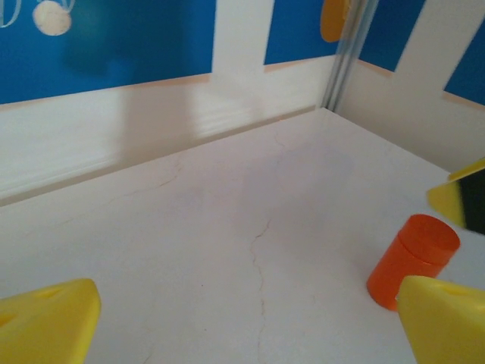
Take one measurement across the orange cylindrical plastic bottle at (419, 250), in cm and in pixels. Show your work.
Physical span ≈ 11.6 cm
Edges: (380, 304), (442, 221)
Apparent span = √((442 − 380)² + (304 − 221)²) = 104 px
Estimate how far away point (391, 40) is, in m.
0.661
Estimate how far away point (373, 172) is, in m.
0.567
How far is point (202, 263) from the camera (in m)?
0.360
